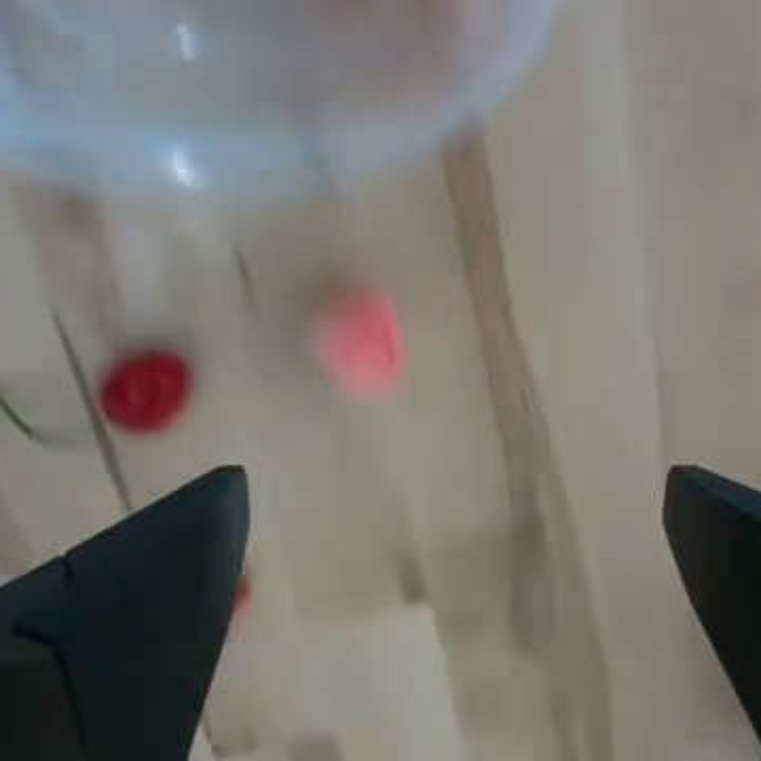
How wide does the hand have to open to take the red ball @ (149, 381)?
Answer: About 1 inch.
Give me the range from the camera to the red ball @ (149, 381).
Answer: About 7 inches.
